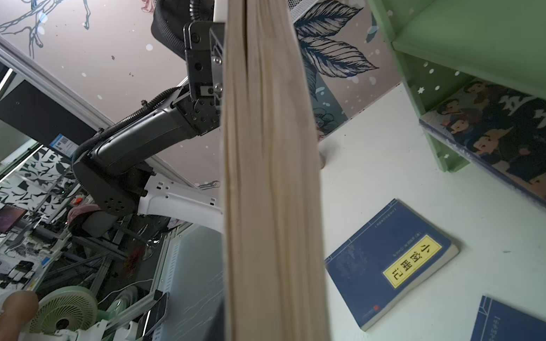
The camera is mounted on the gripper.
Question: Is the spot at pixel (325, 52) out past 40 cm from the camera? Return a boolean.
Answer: true

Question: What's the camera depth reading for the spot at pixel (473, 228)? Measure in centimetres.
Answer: 38.2 cm

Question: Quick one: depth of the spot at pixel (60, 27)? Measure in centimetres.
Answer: 52.4 cm

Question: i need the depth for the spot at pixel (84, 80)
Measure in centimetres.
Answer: 59.7 cm

